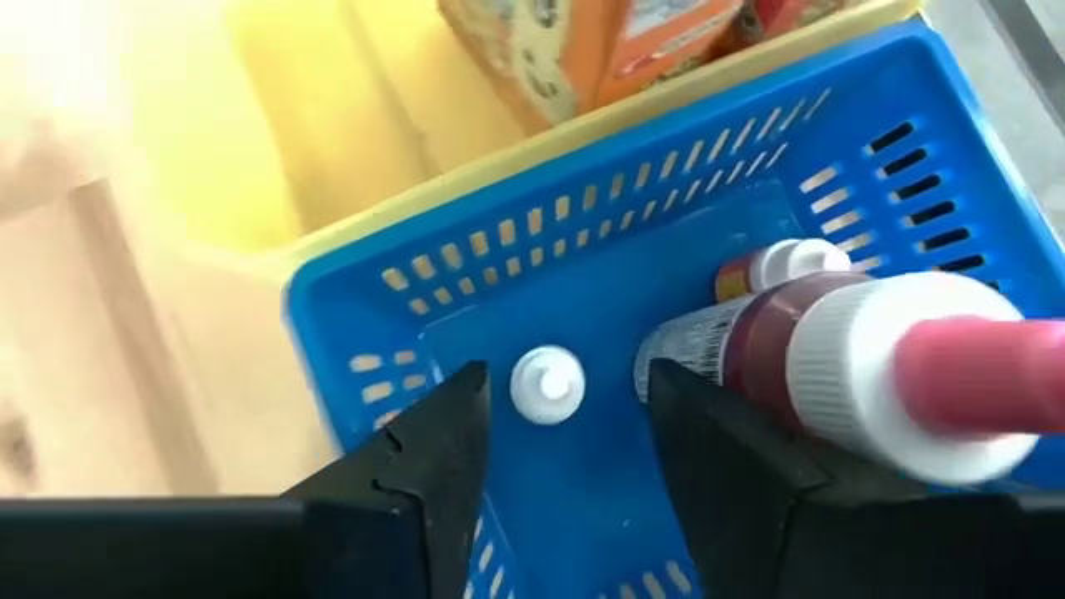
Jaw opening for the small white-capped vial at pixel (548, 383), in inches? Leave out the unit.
0.7
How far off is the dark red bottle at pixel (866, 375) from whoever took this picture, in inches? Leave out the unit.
2.6
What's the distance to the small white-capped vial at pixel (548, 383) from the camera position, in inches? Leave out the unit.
4.8
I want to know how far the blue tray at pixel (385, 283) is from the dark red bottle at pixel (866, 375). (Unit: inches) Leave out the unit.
3.6
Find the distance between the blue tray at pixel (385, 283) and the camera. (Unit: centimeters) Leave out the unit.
11.9
